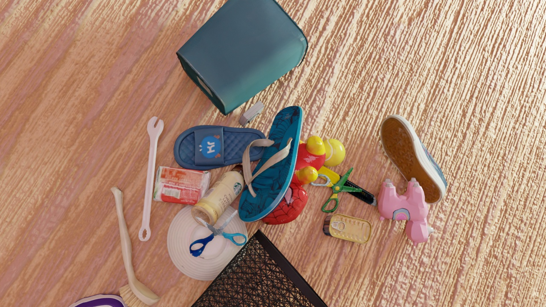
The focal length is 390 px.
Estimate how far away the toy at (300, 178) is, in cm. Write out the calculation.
Opposite edges: (319, 137), (276, 224)
Actual span parallel to the image plane: about 21.5 cm
Span in the image = sqrt((319 - 276)^2 + (224 - 137)^2) = 97 px
Depth = focal length * actual span / span in the image = 390 * 21.5 / 97 = 86.4 cm
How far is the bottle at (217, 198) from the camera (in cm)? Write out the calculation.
Opposite edges: (241, 165), (193, 218)
Actual span parallel to the image plane: about 15.3 cm
Span in the image = sqrt((241 - 193)^2 + (218 - 165)^2) = 72 px
Depth = focal length * actual span / span in the image = 390 * 15.3 / 72 = 82.9 cm
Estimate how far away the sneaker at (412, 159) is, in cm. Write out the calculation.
Opposite edges: (384, 119), (440, 201)
Actual span parallel to the image plane: about 24.2 cm
Span in the image = sqrt((440 - 384)^2 + (201 - 119)^2) = 99 px
Depth = focal length * actual span / span in the image = 390 * 24.2 / 99 = 95.3 cm
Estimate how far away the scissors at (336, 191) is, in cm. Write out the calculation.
Opposite edges: (312, 185), (353, 168)
Actual span parallel to the image plane: about 10.4 cm
Span in the image = sqrt((353 - 312)^2 + (185 - 168)^2) = 44 px
Depth = focal length * actual span / span in the image = 390 * 10.4 / 44 = 92.2 cm
